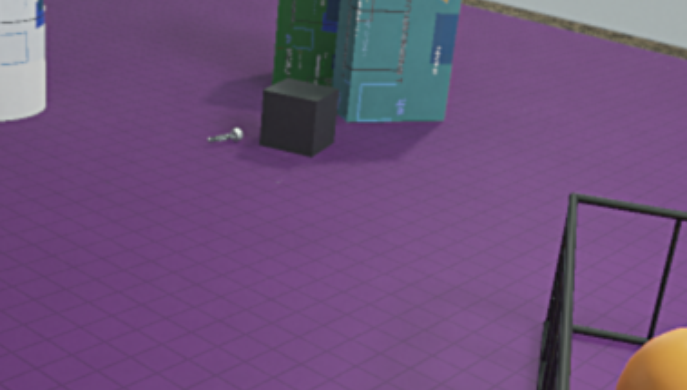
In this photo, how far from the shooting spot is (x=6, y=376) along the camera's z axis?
44.5 centimetres

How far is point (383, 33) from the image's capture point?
0.827 metres

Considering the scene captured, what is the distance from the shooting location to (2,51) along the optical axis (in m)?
0.745

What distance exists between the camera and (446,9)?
2.757 feet

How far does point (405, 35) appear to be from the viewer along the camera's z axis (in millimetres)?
835

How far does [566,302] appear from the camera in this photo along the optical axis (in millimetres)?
390

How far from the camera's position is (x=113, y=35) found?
1.040 metres
